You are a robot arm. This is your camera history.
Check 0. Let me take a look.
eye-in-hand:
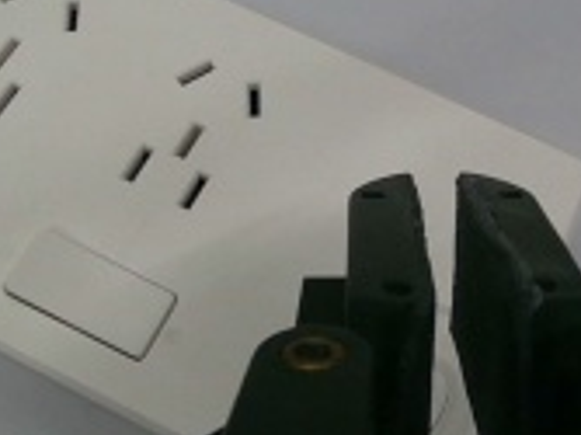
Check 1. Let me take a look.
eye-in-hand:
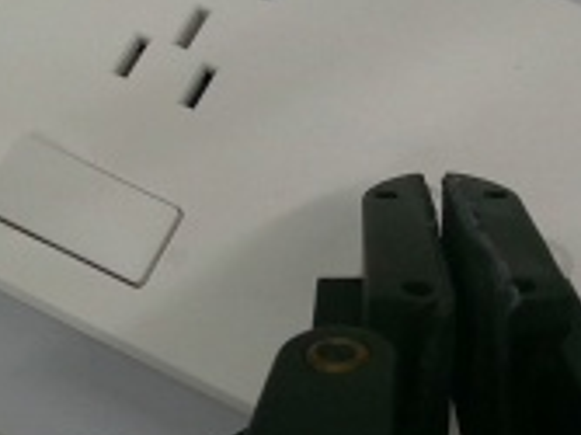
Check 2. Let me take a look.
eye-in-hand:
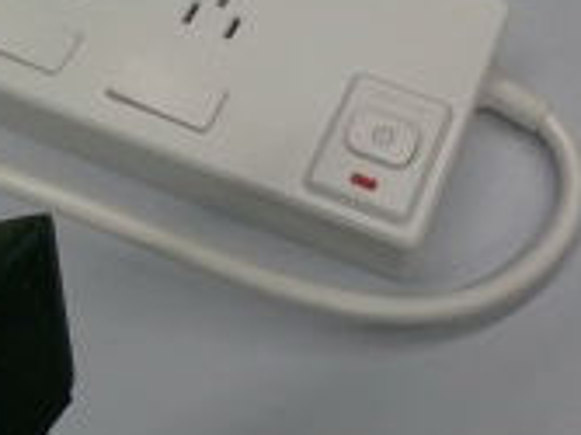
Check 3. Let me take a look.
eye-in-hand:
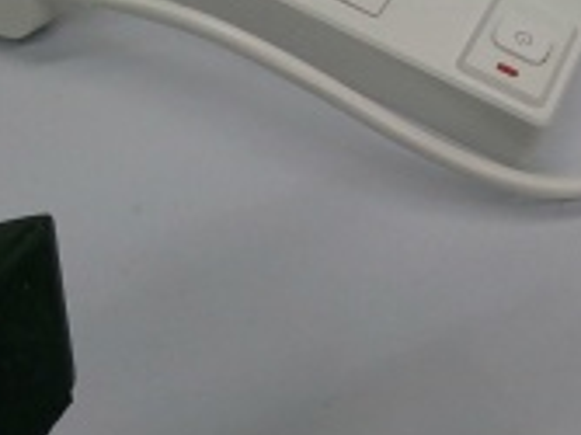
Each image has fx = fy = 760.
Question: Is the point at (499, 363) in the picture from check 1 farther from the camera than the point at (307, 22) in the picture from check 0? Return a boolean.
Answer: false

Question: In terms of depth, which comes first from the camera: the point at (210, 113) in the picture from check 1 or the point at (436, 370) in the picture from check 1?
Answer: the point at (436, 370) in the picture from check 1

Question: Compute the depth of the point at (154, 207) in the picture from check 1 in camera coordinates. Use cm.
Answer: 12.2 centimetres

